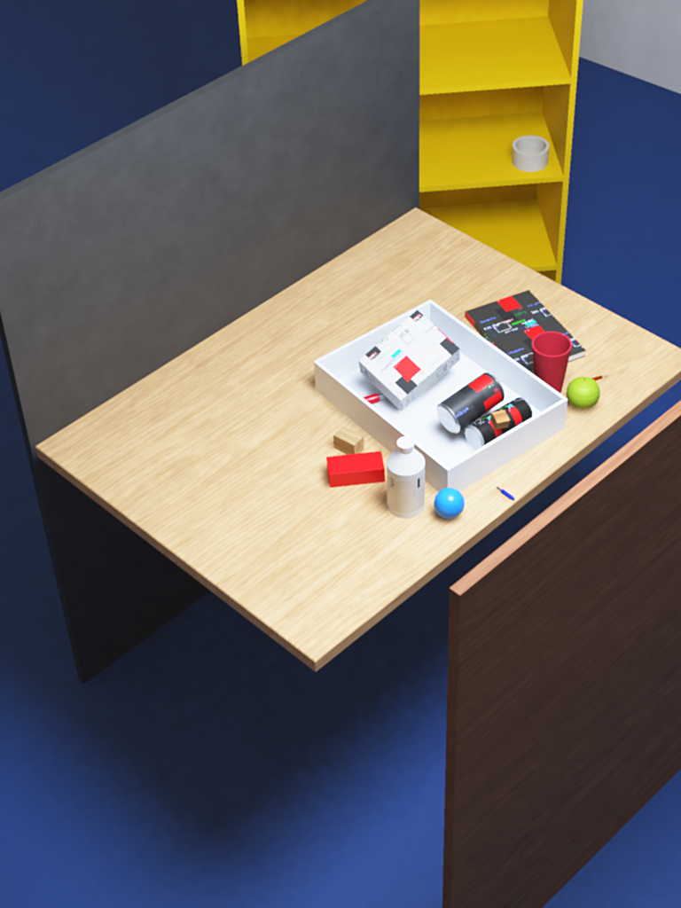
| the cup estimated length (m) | 0.10 |
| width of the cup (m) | 0.07 |
